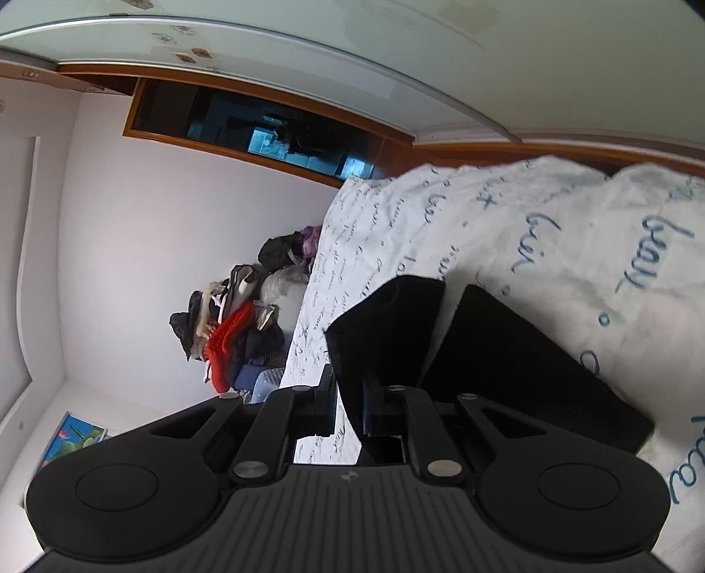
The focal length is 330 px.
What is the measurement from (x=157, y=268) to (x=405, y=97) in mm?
2468

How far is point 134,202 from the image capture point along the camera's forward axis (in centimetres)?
224.7

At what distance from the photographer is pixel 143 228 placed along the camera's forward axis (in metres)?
2.338

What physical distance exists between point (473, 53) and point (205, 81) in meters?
1.262

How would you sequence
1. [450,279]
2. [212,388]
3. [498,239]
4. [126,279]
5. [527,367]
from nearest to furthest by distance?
[527,367]
[498,239]
[450,279]
[126,279]
[212,388]

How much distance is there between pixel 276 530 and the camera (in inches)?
1.74

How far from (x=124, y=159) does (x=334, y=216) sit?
259.4cm

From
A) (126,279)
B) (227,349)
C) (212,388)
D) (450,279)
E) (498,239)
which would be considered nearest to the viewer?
(498,239)

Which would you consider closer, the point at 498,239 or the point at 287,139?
the point at 498,239

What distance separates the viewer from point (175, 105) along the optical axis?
236.8 cm

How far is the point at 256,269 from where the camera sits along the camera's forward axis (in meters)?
2.581

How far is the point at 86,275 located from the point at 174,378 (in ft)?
4.396

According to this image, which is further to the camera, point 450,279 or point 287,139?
point 287,139

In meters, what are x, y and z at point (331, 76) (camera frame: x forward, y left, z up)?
(0.842, 0.059, 0.669)

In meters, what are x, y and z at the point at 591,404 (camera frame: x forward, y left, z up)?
(0.088, -0.084, -0.037)

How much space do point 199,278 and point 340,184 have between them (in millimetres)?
1393

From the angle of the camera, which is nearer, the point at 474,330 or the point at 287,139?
the point at 474,330

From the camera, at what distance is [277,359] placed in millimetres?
2064

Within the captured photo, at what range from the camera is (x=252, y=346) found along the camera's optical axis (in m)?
2.077

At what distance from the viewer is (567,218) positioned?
4.78 inches

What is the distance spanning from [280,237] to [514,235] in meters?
2.432

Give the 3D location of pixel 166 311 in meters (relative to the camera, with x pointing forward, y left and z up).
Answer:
(2.626, 1.637, -0.125)

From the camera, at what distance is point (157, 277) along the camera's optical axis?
2.505 metres
